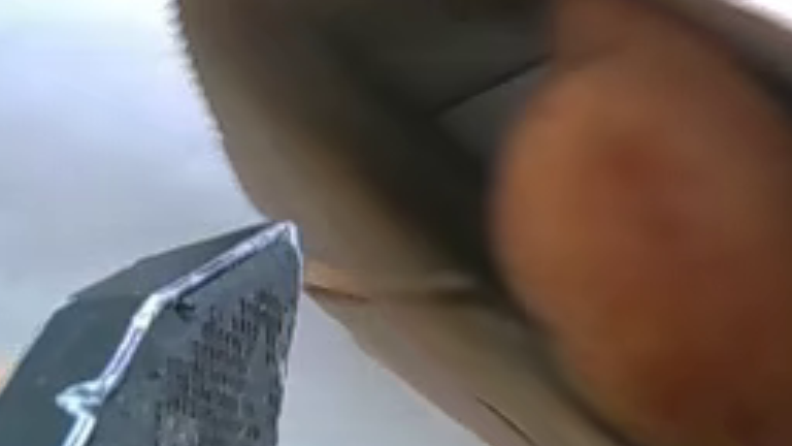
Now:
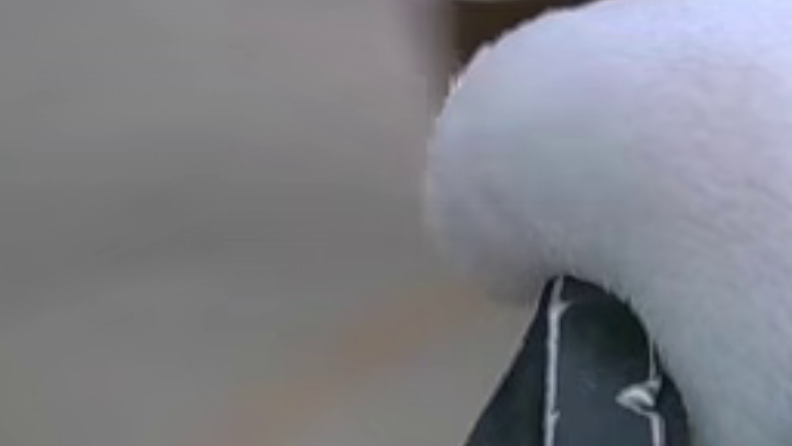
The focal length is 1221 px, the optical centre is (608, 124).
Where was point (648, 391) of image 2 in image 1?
on the gripper
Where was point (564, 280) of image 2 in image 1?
on the gripper
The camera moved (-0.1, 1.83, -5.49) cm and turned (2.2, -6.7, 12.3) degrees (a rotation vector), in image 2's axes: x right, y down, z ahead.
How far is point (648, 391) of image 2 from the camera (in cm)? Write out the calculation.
Same point in image 1: it moves with the camera, so can't triangulate
Depth ≈ 6.9 cm
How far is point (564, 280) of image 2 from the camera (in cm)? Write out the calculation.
Same point in image 1: it moves with the camera, so can't triangulate
Depth ≈ 8.0 cm
